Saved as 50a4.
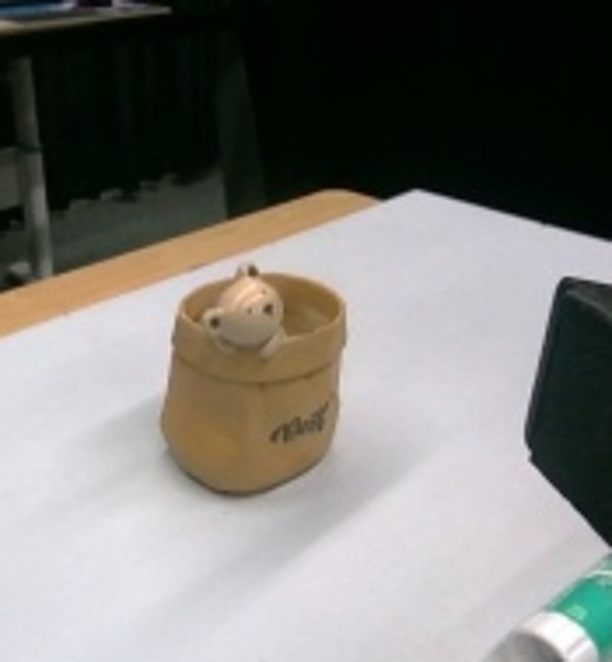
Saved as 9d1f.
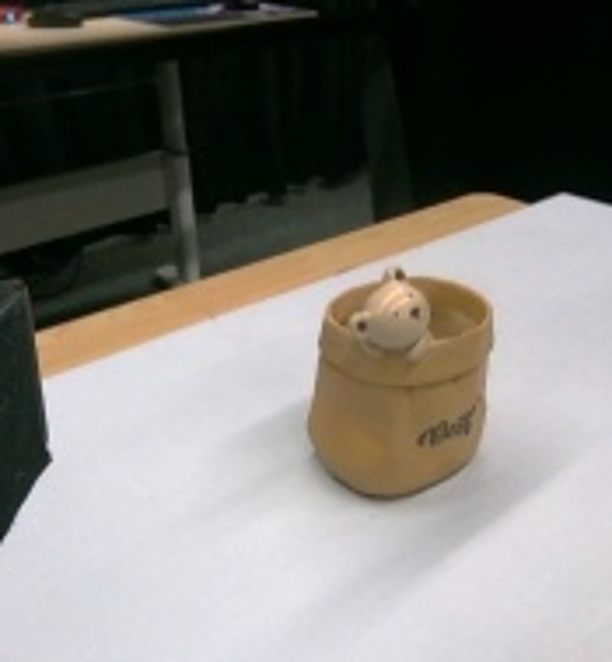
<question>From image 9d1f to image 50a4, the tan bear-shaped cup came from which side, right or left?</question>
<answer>right</answer>
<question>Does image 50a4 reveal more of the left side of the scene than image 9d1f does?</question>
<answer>no</answer>
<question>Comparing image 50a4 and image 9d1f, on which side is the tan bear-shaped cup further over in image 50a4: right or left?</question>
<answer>left</answer>
